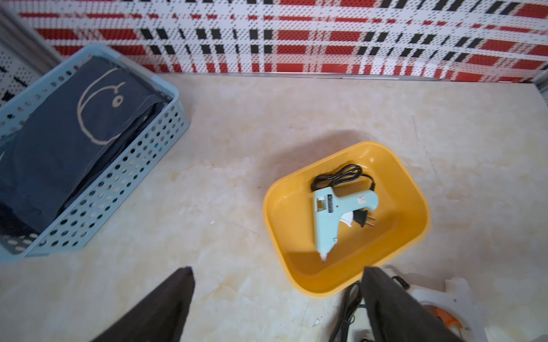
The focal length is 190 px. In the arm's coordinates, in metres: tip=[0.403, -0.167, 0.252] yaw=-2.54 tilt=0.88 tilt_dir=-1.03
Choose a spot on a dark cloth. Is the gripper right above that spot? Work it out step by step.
Dark cloth: pixel (61, 150)
Where the gripper would land: (266, 263)
Error right in the picture ≈ -0.308 m
Error up in the picture ≈ 0.146 m
Picture right, in the arm's axes = (cos(yaw), sin(yaw)) = (cos(-2.54), sin(-2.54)) = (-0.824, -0.566)
Picture up, in the arm's axes = (-sin(yaw), cos(yaw)) = (0.566, -0.824)
Move = error right * picture right + error up * picture up = -0.308 * (-0.824, -0.566) + 0.146 * (0.566, -0.824) = (0.336, 0.054) m
New position = tip + move = (0.403, -0.167) + (0.336, 0.054) = (0.739, -0.113) m
Length of the move = sqrt(0.336^2 + 0.054^2) = 0.340 m
Lined up (within 0.02 m)? 0.340 >= 0.02, so no
